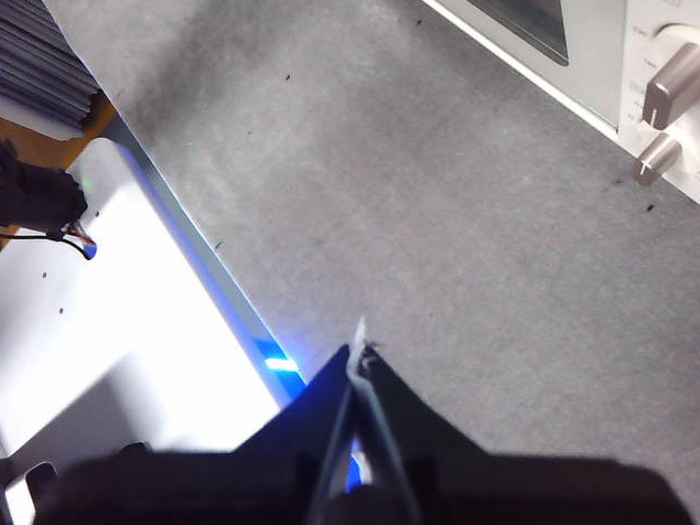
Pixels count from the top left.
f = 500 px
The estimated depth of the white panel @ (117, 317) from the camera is 47.8 cm.
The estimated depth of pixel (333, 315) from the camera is 38.2 cm.
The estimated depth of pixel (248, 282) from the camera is 42.0 cm.
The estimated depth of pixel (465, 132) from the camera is 35.4 cm.
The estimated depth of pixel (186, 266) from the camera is 45.1 cm.
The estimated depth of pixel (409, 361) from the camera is 35.2 cm.
